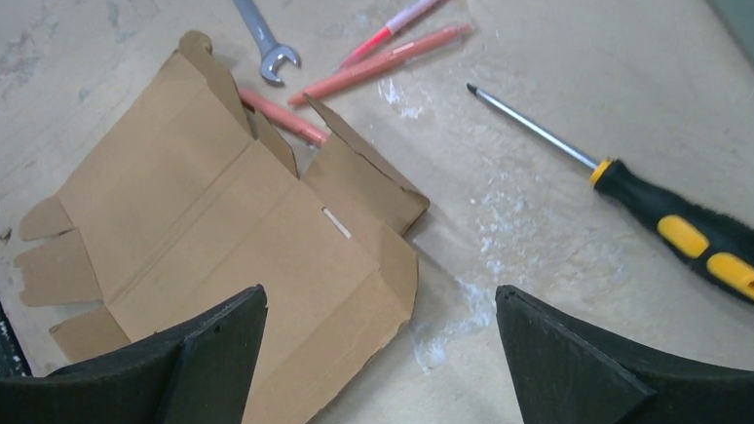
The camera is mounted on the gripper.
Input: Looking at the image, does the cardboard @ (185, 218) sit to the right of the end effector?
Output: no
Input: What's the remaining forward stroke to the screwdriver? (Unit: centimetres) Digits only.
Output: 3.3
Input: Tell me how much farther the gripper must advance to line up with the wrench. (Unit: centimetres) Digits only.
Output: 24.4
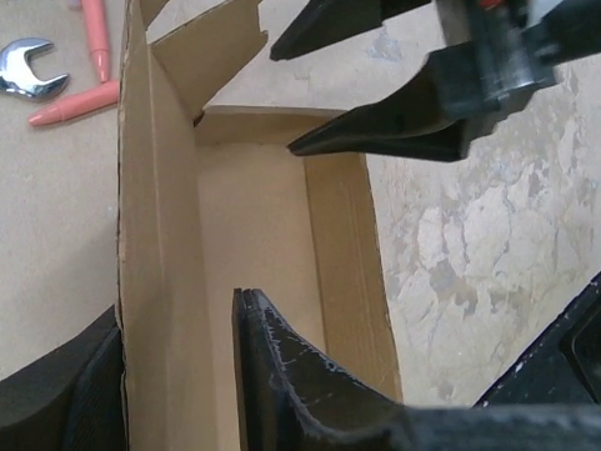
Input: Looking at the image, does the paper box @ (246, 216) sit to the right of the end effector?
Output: yes
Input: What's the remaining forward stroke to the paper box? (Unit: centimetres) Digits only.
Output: 12.6
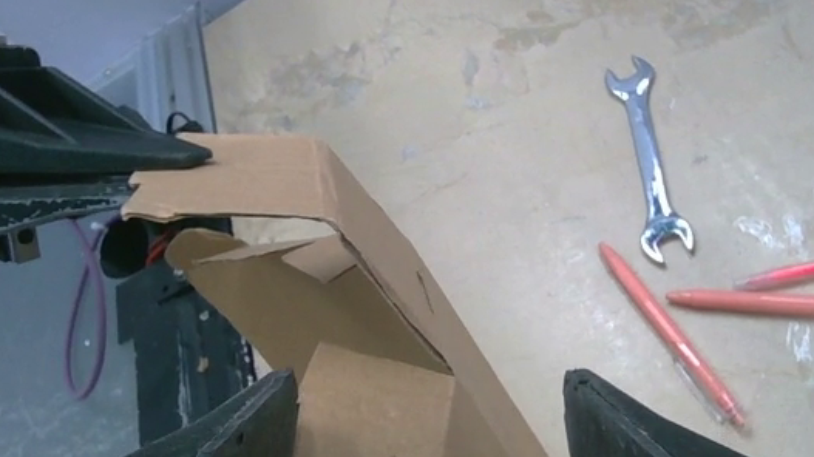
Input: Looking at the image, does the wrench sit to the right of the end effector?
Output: yes
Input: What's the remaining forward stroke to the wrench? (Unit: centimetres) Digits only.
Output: 34.6
